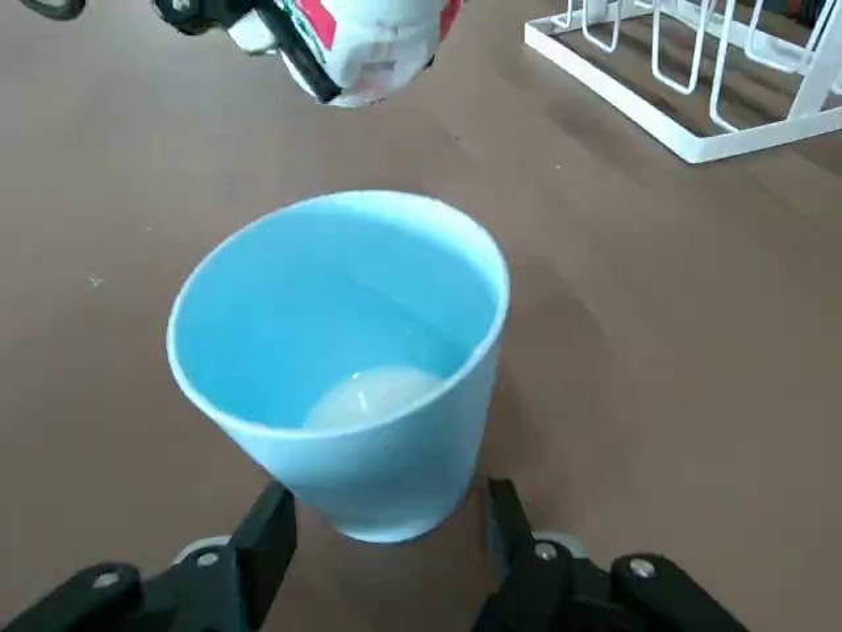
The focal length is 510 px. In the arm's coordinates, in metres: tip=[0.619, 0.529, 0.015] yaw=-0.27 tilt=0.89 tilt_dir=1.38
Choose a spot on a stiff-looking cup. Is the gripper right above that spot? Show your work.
Stiff-looking cup: at (382, 462)
Spot straight below the gripper: (399, 512)
Gap right in the picture ≈ 0.007 m, ignoring height (the point only appears left of the landing spot because of the viewpoint)
Gap up in the picture ≈ -0.020 m, ignoring height (the point only appears above the landing spot because of the viewpoint)
Picture right, in the arm's axes = (cos(yaw), sin(yaw)) = (cos(-0.27), sin(-0.27)) = (0.964, -0.267)
Picture up, in the arm's axes = (-sin(yaw), cos(yaw)) = (0.267, 0.964)
Move = gap right * picture right + gap up * picture up = 0.007 * (0.964, -0.267) + (-0.020) * (0.267, 0.964) = (0.001, -0.021) m
New position = tip + move = (0.619, 0.529) + (0.001, -0.021) = (0.620, 0.508) m
Distance to move = sqrt(0.001^2 + (-0.021)^2) = 0.021 m
Lined up (within 0.02 m)? 0.021 >= 0.02, so no
